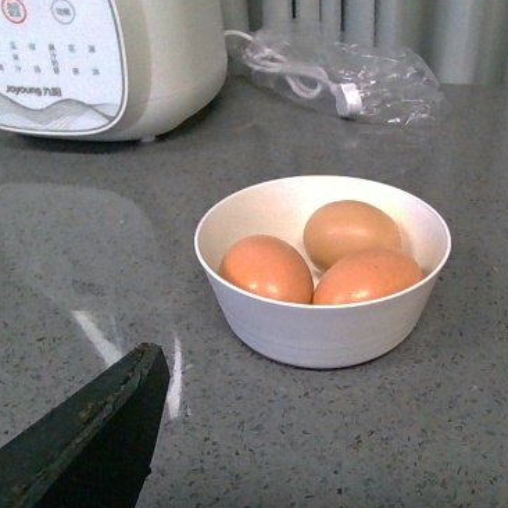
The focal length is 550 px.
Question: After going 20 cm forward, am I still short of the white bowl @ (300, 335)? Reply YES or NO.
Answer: NO

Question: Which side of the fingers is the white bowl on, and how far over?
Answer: 2.3 cm to the left

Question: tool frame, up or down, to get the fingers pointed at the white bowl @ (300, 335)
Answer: down

